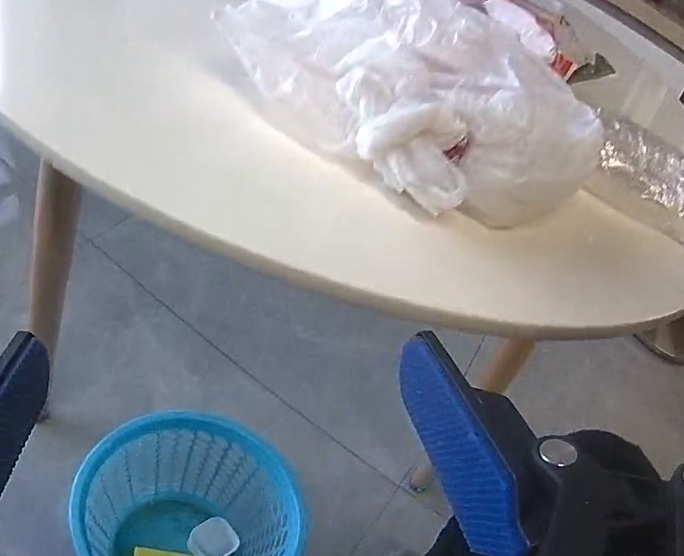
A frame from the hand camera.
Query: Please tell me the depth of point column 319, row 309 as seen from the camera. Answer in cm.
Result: roughly 112.9cm
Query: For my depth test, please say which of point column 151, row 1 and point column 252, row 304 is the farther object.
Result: point column 252, row 304
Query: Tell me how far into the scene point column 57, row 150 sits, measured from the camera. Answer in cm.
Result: roughly 18.9cm
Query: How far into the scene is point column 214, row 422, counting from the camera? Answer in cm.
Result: roughly 64.6cm
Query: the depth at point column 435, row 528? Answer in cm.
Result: roughly 88.6cm
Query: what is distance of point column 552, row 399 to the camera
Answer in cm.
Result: roughly 115.8cm
